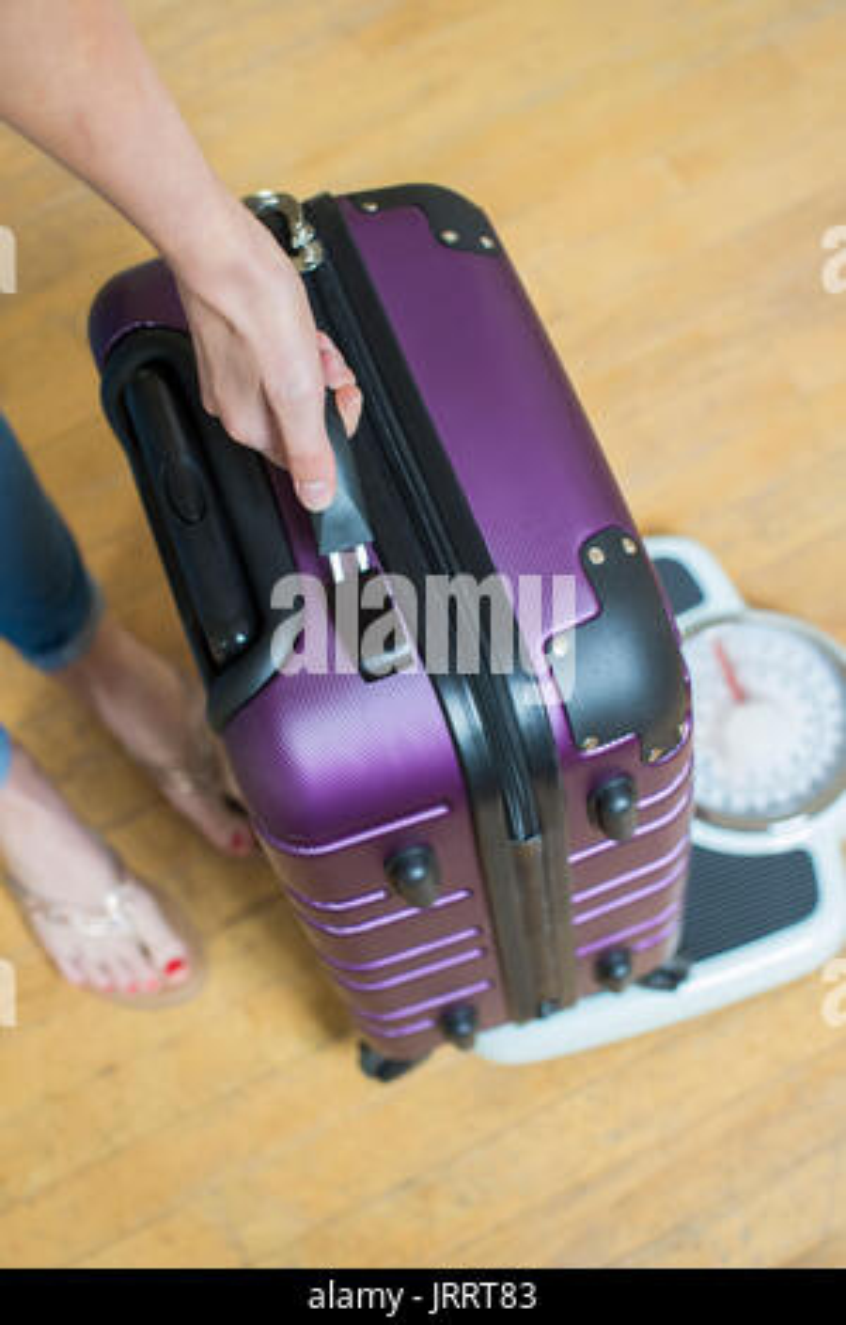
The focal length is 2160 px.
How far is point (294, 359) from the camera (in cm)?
113.6
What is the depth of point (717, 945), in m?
1.704
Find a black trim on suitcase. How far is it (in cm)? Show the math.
Pixel: (201, 514)
Edges: (142, 328), (258, 689)
Span in pixels = √((258 - 142)² + (689 - 328)²) = 379 px
Real span ≈ 23.9 cm
Distance = focal length × real span / span in pixels = 2160 × 23.9 / 379 = 136.2 cm
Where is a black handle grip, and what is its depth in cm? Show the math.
Pixel: (190, 520)
Edges: (142, 370), (235, 655)
Span in pixels = √((235 - 142)² + (655 - 370)²) = 300 px
Real span ≈ 18.9 cm
Distance = focal length × real span / span in pixels = 2160 × 18.9 / 300 = 136.1 cm
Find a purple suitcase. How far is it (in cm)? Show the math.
Pixel: (430, 762)
Edges: (311, 204), (540, 1016)
Span in pixels = √((540 - 311)² + (1016 - 204)²) = 844 px
Real span ≈ 52.7 cm
Distance = focal length × real span / span in pixels = 2160 × 52.7 / 844 = 134.9 cm
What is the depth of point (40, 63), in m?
1.008
